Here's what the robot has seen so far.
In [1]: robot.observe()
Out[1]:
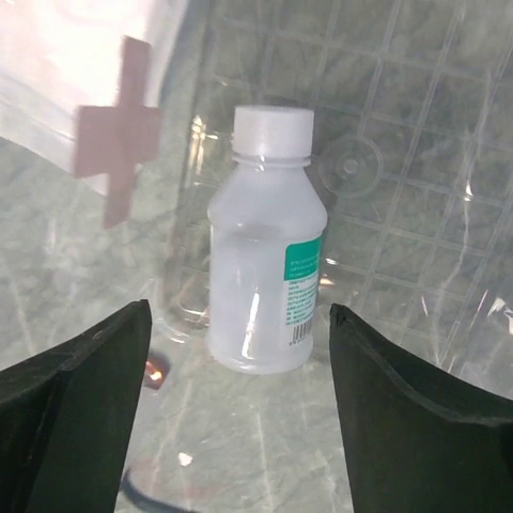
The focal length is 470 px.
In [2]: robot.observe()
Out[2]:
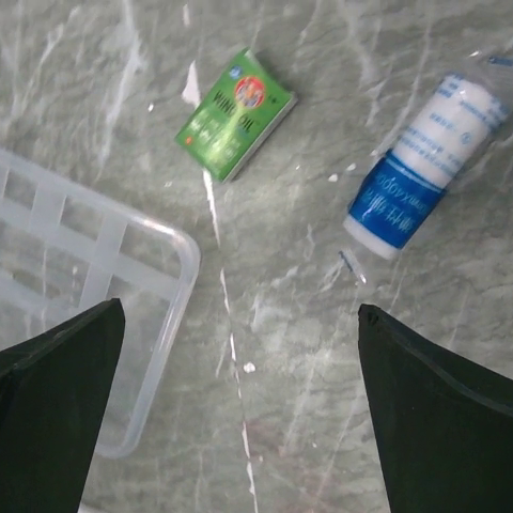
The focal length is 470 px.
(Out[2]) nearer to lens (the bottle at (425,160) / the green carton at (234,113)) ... bottle
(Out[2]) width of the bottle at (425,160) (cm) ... 3.0
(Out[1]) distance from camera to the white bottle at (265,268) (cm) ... 16.0
